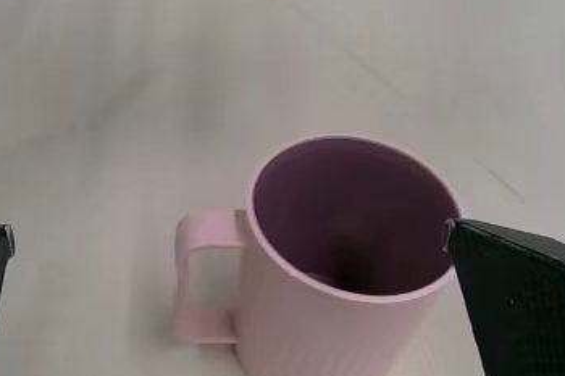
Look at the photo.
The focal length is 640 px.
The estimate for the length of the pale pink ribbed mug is 111 millimeters.
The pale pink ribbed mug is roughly 74 millimeters across.
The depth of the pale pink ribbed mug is 233 millimeters.
